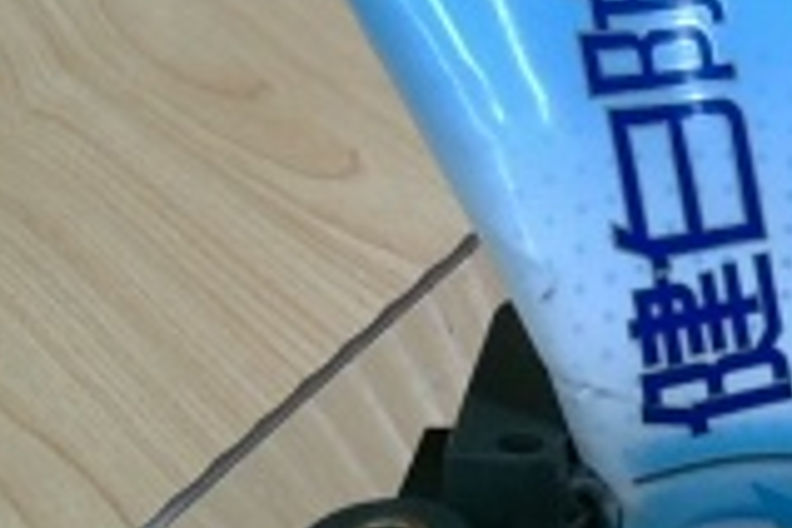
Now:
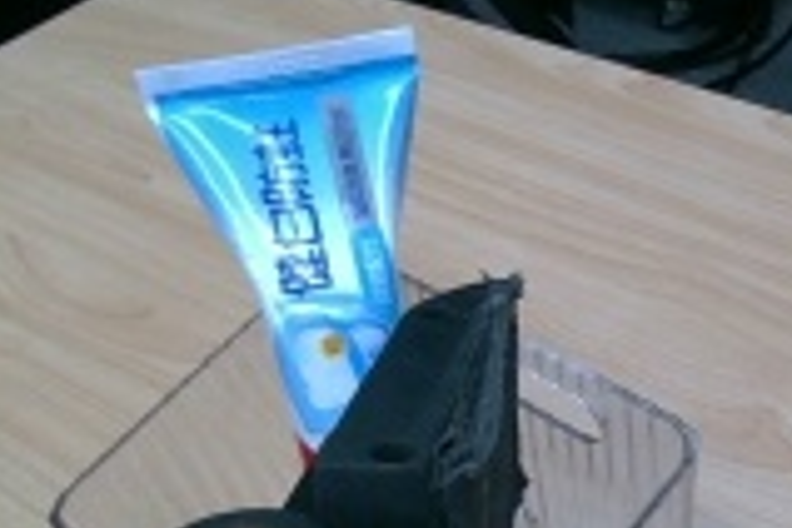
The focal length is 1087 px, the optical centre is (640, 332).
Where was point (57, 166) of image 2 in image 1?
out of view
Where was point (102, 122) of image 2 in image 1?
out of view
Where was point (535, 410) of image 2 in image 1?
out of view
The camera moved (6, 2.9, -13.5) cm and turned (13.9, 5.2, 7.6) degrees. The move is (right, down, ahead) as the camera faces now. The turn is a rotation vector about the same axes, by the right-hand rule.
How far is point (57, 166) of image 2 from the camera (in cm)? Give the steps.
Match in image 1: out of view, so can't triangulate
Depth by eye ≈ 50.2 cm
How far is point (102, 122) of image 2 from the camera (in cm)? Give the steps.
Match in image 1: out of view, so can't triangulate
Depth by eye ≈ 52.5 cm
